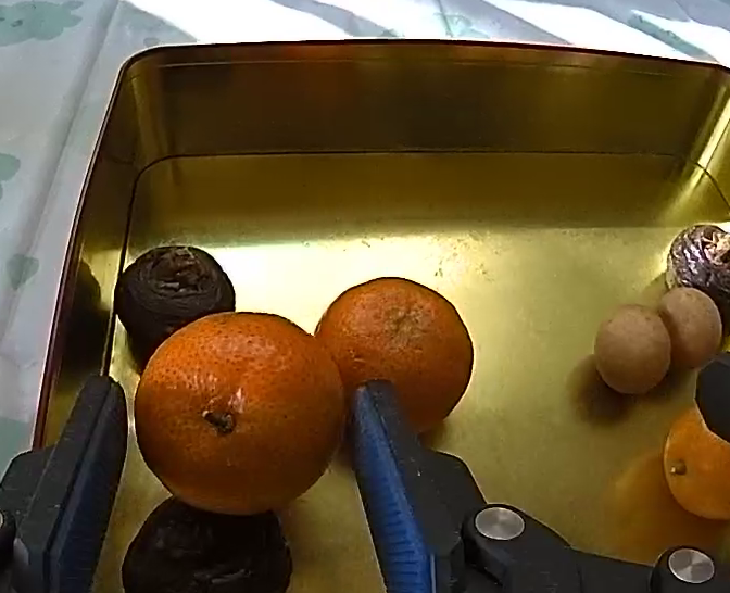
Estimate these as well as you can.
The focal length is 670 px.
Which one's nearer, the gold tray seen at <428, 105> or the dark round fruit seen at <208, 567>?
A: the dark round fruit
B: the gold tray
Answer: A
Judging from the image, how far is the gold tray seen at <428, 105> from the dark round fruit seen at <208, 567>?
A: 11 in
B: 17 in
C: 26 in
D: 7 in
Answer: D
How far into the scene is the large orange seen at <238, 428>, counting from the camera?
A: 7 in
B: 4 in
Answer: B
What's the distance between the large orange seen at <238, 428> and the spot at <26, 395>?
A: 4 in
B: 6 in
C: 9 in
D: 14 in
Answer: A
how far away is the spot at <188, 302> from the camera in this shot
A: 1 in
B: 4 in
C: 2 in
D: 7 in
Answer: D
